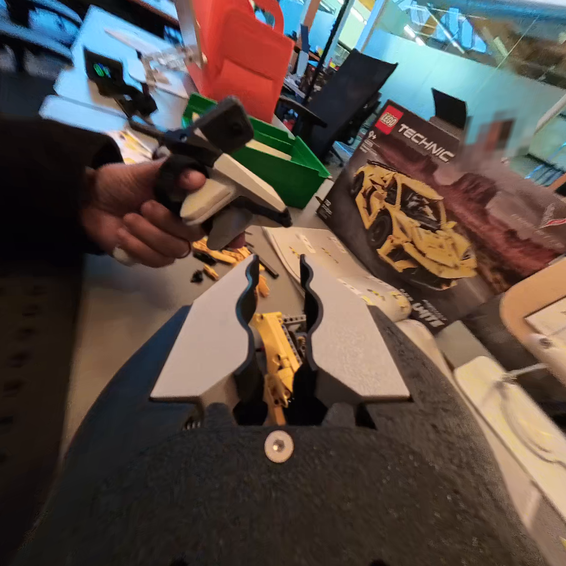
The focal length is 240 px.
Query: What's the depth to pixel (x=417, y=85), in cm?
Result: Around 379.5 centimetres
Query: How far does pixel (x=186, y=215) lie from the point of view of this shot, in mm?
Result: Around 171 millimetres
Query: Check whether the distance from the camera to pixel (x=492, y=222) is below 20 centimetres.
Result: No
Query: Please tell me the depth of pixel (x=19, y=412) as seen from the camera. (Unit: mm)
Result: Around 155 millimetres
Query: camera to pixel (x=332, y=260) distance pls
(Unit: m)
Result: Around 0.485 metres
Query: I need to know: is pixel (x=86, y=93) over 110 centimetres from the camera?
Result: No
